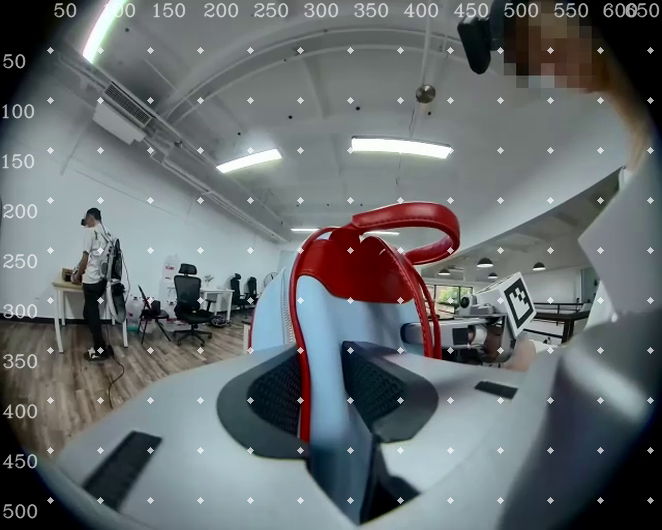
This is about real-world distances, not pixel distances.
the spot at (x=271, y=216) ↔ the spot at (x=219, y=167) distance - 3.53 metres
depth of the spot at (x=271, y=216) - 5.57 metres
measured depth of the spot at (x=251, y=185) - 4.06 metres
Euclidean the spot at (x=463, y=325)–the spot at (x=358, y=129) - 3.12 metres
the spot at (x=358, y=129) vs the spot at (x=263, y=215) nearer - the spot at (x=358, y=129)
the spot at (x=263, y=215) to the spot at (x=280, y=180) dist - 1.71 metres
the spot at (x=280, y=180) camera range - 3.84 metres
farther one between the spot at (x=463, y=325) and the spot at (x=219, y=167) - the spot at (x=219, y=167)
